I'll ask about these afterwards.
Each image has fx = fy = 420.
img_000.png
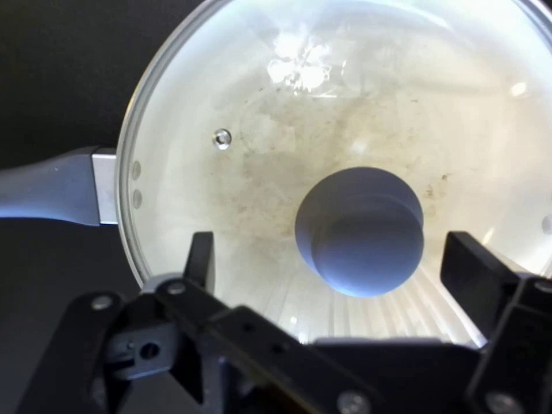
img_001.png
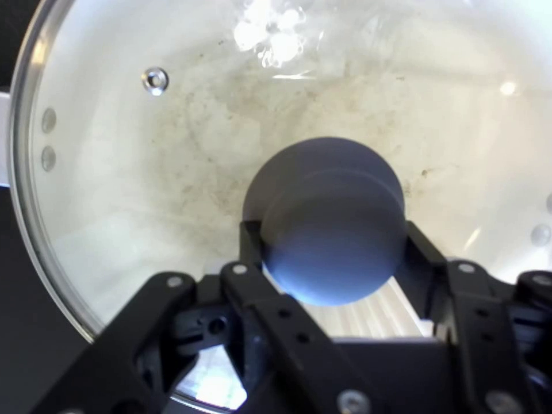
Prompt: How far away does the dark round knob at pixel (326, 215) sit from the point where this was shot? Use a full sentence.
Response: In camera coordinates, the dark round knob at pixel (326, 215) has a depth of 0.145m.

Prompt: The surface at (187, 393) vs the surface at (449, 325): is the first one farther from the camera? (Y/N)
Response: Y

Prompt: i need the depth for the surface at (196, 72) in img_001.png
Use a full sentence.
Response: The range from the camera to the surface at (196, 72) in img_001.png is 0.234m.

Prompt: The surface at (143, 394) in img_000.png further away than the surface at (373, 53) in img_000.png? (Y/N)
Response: Y

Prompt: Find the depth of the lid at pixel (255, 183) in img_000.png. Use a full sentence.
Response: The lid at pixel (255, 183) in img_000.png appears at a camera distance of 0.307m.

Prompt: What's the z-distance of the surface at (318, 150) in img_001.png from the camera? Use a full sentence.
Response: The distance from the camera to the surface at (318, 150) in img_001.png comes out to 0.158m.

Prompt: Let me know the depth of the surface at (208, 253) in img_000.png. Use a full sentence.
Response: Relative to the camera, the surface at (208, 253) in img_000.png sits at a depth of 0.137m.

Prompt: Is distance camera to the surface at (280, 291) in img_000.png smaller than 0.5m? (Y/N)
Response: Y

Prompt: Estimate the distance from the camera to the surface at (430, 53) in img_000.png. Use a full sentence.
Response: The photo places the surface at (430, 53) in img_000.png at a depth of 0.279m.

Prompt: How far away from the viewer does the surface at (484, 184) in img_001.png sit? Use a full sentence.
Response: The distance between the lens and the surface at (484, 184) in img_001.png is 0.264m.

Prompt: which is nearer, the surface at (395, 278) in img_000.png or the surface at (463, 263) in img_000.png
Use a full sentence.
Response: Between the surface at (463, 263) in img_000.png and the surface at (395, 278) in img_000.png, the nearer to the camera turns out to be the surface at (463, 263) in img_000.png.

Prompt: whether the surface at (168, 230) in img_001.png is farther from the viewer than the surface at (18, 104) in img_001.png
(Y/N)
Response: Y

